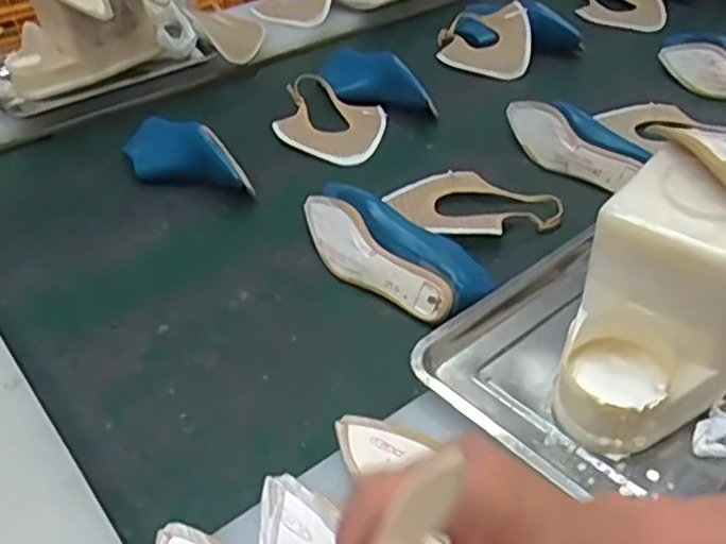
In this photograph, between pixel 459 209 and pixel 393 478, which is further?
pixel 459 209

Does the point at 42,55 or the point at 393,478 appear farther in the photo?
the point at 42,55

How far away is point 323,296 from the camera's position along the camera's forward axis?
2.800ft

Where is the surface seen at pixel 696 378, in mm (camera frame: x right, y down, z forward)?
(284, 91, 599)

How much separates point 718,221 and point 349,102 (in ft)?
2.83

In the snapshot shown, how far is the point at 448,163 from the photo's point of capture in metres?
1.10

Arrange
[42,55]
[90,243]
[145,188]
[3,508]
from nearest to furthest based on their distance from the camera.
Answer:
[3,508]
[90,243]
[145,188]
[42,55]

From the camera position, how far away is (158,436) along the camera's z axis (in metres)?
0.69

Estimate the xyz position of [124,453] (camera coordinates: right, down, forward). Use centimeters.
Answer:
(-22.7, 17.2, 67.1)

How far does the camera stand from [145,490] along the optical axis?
2.084 feet

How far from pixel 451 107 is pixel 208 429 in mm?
765

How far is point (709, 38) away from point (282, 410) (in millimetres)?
1111

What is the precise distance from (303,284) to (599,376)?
0.40 meters

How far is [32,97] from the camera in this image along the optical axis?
1.25 m

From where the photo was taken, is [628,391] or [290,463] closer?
[628,391]

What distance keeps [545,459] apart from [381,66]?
0.85 meters

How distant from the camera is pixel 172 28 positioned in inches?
52.44

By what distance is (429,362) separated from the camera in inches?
26.57

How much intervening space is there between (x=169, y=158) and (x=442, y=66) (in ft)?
2.14

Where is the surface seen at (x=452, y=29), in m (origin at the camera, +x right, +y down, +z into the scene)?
(0.195, -0.527, 1.530)

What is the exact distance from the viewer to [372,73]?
1.26 metres

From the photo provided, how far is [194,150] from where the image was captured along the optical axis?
1.04 metres

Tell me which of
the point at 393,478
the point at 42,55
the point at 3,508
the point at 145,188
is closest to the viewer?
the point at 393,478
